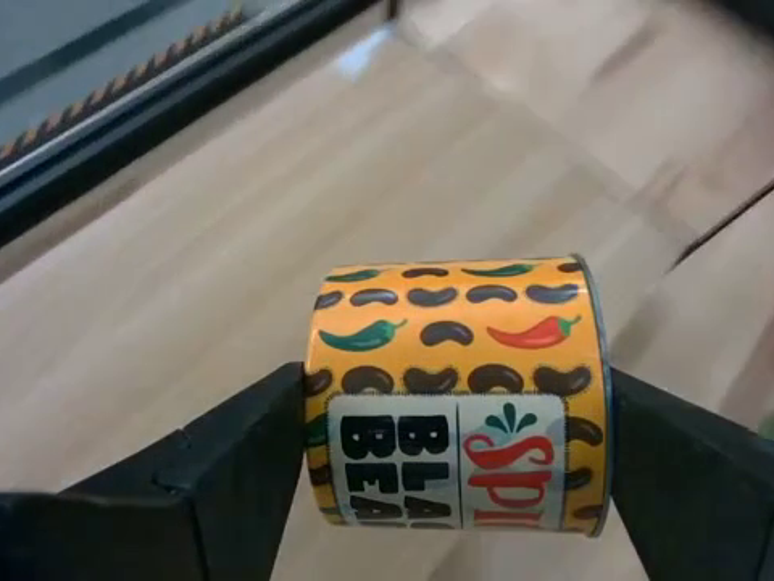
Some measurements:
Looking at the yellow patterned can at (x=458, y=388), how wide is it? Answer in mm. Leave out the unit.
54
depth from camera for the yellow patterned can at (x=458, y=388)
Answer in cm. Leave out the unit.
9.1
